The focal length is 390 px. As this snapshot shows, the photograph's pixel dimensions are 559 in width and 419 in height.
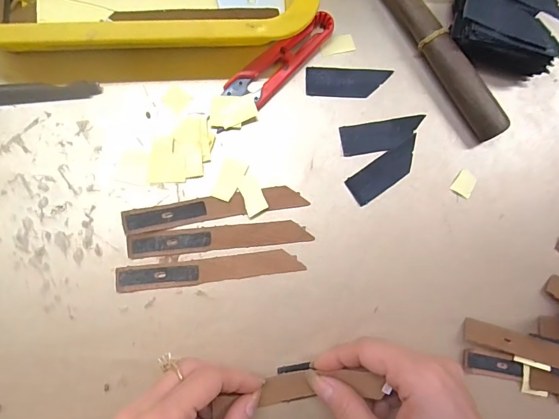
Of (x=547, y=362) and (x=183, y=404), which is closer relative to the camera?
(x=183, y=404)

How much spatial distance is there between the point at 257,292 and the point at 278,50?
0.18 meters

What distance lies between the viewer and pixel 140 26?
0.25m

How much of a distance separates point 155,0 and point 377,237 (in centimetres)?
23.2

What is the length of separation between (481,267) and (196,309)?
0.699 ft

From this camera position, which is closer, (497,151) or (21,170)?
(21,170)

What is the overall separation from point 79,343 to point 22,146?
0.463ft

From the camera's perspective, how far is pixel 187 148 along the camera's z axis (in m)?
0.28

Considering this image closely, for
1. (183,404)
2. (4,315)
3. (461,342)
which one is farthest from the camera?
(461,342)

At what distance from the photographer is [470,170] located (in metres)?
0.30

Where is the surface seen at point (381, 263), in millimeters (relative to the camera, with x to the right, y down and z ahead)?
(75, 40, 289)

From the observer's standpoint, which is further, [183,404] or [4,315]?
[4,315]

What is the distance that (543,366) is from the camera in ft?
0.92

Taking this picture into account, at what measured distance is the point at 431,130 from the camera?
0.30 m

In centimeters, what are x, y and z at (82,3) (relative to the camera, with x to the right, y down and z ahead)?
(-13.5, -14.1, 27.0)

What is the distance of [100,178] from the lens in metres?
0.28

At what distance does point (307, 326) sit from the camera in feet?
0.93

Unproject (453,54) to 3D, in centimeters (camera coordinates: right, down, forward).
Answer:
(13.0, -11.6, 29.5)

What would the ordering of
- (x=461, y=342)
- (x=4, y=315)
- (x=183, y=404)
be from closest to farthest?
(x=183, y=404) → (x=4, y=315) → (x=461, y=342)

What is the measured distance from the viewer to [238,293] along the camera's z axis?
279mm

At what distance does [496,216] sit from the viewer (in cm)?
30.2

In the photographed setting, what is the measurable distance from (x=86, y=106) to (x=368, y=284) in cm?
23.9

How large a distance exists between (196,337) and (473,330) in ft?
0.65
